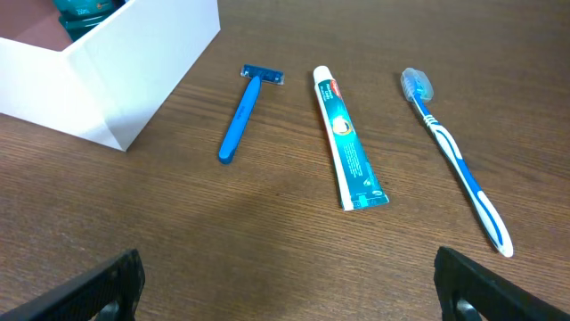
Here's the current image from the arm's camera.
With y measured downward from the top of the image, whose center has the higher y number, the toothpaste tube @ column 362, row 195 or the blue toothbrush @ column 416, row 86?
the toothpaste tube
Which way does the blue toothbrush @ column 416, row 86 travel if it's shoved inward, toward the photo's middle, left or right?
left
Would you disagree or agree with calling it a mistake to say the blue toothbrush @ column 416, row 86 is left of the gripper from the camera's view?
agree
